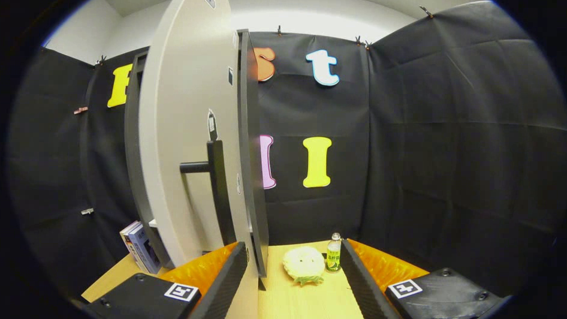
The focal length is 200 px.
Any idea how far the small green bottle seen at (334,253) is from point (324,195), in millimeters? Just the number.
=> 488
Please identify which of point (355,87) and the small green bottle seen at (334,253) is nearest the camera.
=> small green bottle seen at (334,253)
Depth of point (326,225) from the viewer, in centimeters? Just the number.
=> 111.2
